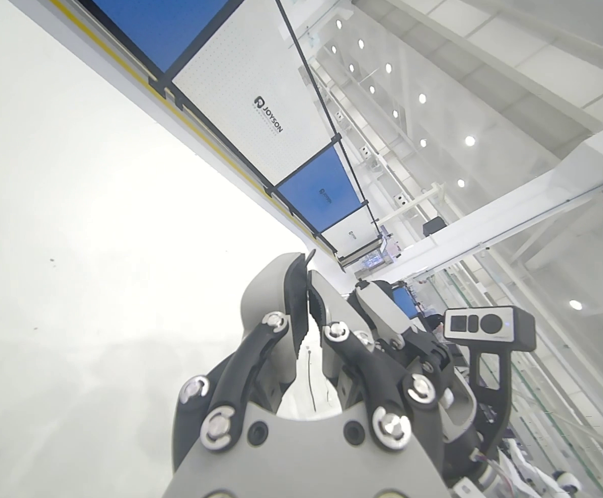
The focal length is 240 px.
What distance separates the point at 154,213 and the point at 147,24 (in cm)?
210.7

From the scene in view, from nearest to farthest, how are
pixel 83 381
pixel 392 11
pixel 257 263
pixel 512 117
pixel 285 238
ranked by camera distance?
pixel 83 381, pixel 257 263, pixel 285 238, pixel 512 117, pixel 392 11

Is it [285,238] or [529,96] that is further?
[529,96]

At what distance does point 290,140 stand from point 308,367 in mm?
2397

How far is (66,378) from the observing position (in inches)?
5.02

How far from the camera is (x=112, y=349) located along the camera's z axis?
15.7 cm

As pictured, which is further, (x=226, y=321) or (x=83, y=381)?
(x=226, y=321)

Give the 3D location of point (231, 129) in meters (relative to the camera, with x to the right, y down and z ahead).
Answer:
(-0.625, -1.064, 2.181)

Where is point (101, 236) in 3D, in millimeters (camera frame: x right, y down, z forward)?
(-173, -11, 200)

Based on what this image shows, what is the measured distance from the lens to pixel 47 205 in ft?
0.575

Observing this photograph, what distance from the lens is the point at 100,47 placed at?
142.8cm

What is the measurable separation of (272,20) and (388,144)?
429.5cm

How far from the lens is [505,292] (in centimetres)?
404.5

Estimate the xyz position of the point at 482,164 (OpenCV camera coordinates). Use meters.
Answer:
(2.884, -1.344, 3.744)

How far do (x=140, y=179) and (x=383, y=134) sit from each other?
6.059 m

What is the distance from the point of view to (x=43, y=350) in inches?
4.97

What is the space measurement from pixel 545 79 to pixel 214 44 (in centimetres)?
332.4

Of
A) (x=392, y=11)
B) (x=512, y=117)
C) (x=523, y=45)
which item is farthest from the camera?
(x=392, y=11)

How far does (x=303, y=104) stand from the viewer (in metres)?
2.172

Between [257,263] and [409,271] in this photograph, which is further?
[409,271]

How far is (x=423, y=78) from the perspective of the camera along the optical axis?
415.8 cm

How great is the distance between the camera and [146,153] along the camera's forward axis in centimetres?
31.3

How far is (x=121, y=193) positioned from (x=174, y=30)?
2097mm
